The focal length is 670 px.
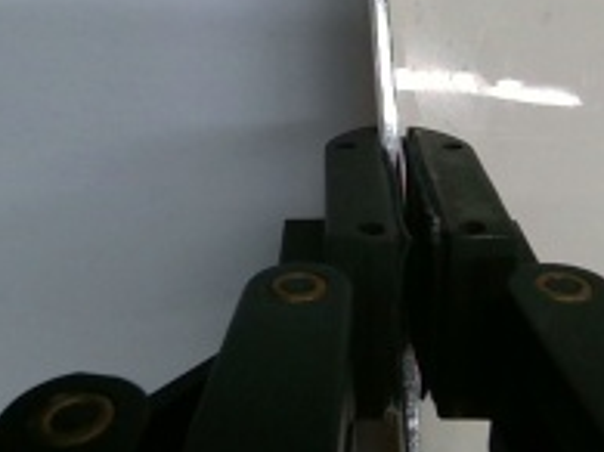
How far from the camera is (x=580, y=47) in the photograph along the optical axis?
15.6 cm

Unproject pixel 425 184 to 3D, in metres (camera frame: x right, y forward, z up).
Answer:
(0.017, 0.091, 0.006)

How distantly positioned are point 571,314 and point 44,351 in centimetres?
8.4

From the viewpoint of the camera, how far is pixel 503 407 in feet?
0.26

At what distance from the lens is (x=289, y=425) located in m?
0.06

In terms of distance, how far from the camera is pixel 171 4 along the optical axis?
12.6 cm

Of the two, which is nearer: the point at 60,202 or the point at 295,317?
the point at 295,317

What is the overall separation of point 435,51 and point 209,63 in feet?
0.17

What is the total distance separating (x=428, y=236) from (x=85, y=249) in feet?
0.20

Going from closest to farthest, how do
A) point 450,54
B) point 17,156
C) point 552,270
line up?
point 552,270, point 17,156, point 450,54

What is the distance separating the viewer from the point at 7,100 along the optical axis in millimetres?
116

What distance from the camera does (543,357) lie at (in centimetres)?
6.4

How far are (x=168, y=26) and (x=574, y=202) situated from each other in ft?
0.32

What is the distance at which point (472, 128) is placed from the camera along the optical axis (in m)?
0.15

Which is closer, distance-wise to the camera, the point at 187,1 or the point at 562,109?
the point at 187,1

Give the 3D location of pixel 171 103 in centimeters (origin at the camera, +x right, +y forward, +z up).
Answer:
(-2.4, 12.5, 2.3)

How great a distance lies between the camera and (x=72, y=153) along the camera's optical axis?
118mm

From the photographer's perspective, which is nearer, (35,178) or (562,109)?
(35,178)

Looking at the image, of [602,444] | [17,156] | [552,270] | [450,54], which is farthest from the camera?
[450,54]

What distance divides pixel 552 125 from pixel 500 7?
30mm

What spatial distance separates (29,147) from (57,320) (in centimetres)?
3.0

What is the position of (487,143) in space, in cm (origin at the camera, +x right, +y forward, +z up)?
(4.2, 14.7, 1.8)

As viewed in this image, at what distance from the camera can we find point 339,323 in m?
0.07
